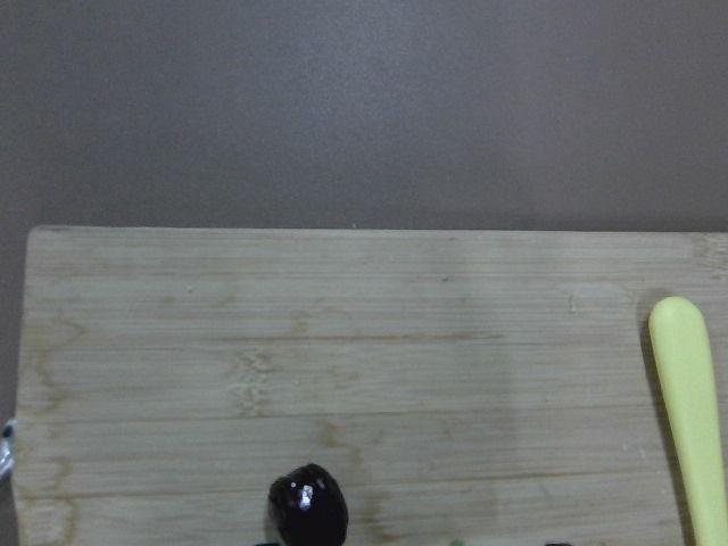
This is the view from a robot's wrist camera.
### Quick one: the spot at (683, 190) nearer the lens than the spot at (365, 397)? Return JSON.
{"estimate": false}

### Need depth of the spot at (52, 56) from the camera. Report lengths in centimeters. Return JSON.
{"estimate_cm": 19.9}

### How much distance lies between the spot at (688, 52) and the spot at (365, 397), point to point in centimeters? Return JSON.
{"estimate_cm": 21.1}

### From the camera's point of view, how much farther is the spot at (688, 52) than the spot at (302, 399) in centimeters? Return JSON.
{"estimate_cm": 6.2}

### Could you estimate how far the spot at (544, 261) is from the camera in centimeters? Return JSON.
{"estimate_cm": 19.2}

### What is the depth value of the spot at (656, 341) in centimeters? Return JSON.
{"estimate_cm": 18.6}

